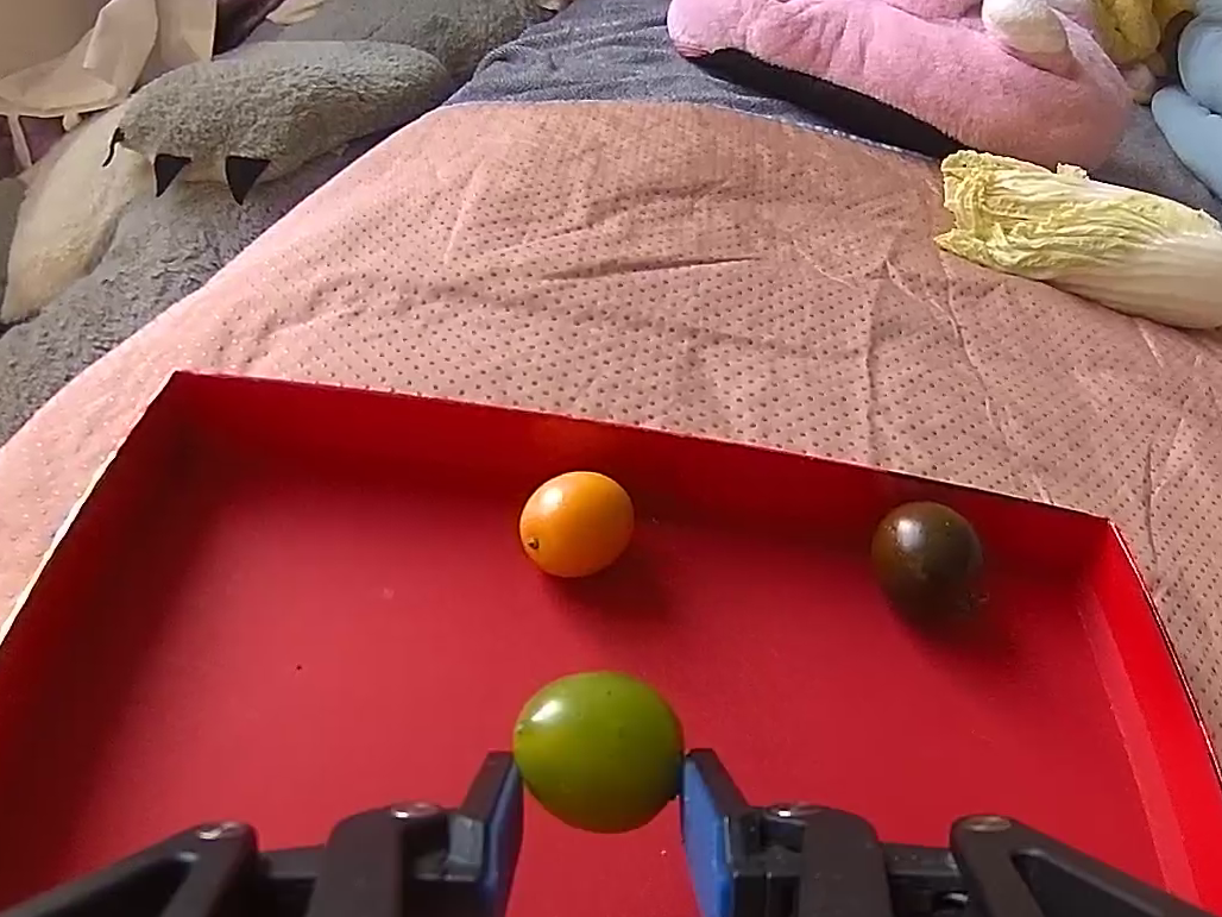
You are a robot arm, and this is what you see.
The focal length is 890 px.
[request] Turn the picture a quarter turn clockwise: would the small glossy orange fruit at (577, 525) be above or below the pale napa cabbage at (1100, 237)?
Options: below | above
[reply] above
[request] If a visual-servo error is the dark round fruit at (927, 560)'s pixel position minus the smooth green fruit at (597, 748)'s, does the x part of that error point right or left?
Options: right | left
[reply] right
[request] Horizontally in the camera view, the space between the dark round fruit at (927, 560) and the smooth green fruit at (597, 748) lies on which side of the dark round fruit at (927, 560), left or right?
Options: left | right
[reply] left
[request] Which vertical rule-of-thirds line is the pale napa cabbage at (1100, 237) farther from: left or right?
Options: right | left
[reply] left
[request] Would the test x > width / 2 evaluate to true for the red tray at (297, 683)?
Options: no | yes
[reply] no
[request] Of the two upright gridlines in a rule-of-thirds overlay, which one, right or left, is closer to the red tray at (297, 683)?
Options: left | right
[reply] left
